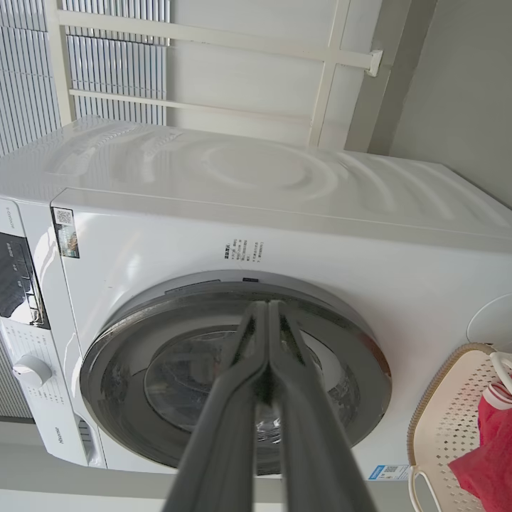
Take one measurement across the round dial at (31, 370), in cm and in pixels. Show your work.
Actual size ≈ 5.5 cm
Edge pixels: (20, 358), (43, 384)
Apparent size = √((43 - 20)² + (384 - 358)²) = 35 px
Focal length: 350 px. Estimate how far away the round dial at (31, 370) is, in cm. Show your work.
Depth = focal length · actual size / apparent size = 350 · 5.5 / 35 = 55.0 cm
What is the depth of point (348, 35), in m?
1.202
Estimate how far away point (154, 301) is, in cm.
44.0
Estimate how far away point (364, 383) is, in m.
0.529
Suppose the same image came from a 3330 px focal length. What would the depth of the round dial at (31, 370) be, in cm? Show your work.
Depth = focal length · actual size / apparent size = 3330 · 5.5 / 35 = 523.3 cm
